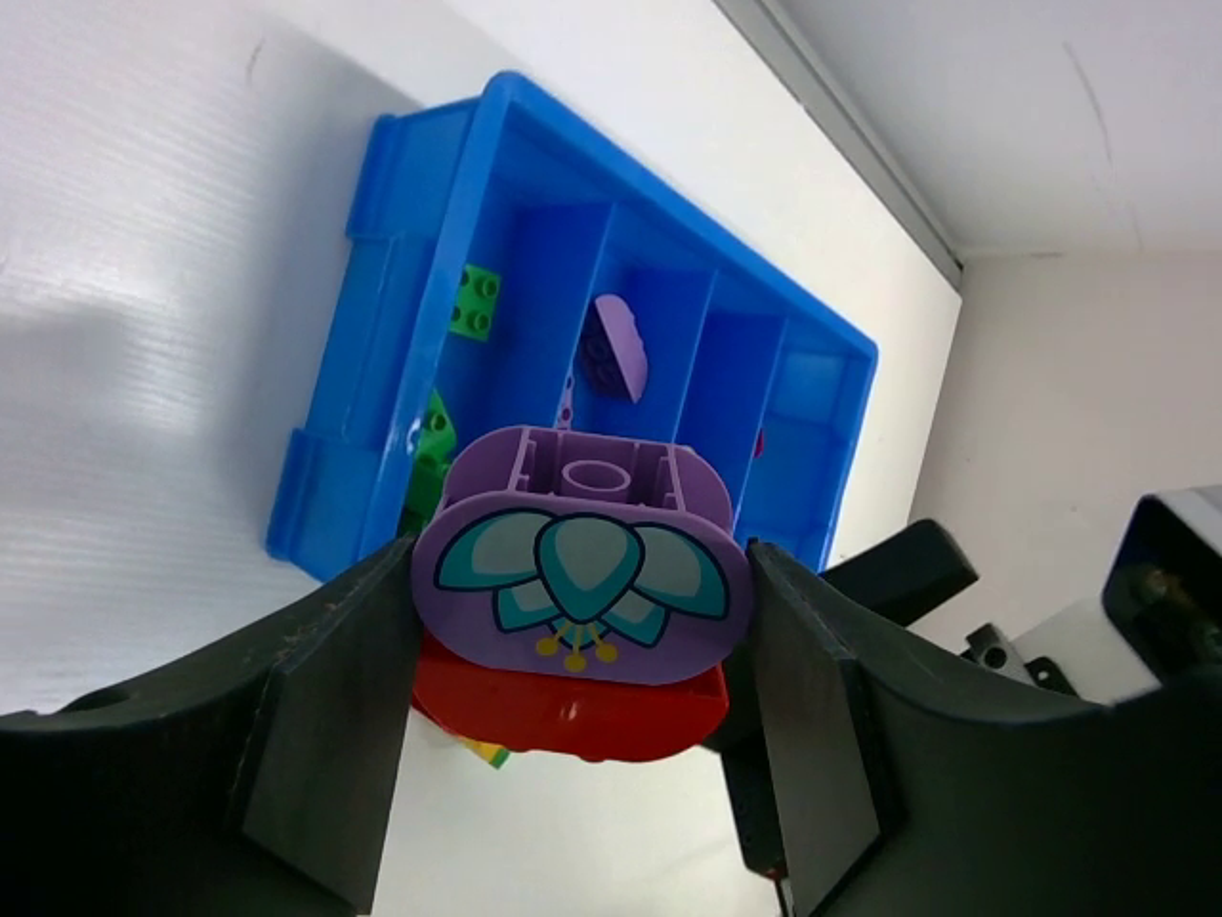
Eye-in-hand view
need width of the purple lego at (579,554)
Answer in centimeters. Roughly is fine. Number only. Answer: 6
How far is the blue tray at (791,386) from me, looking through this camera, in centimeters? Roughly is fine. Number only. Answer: 52
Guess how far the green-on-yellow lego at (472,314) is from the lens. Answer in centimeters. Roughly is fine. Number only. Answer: 34
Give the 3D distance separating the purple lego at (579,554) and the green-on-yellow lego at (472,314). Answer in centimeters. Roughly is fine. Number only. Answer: 23
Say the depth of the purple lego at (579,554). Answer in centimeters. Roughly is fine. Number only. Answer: 13
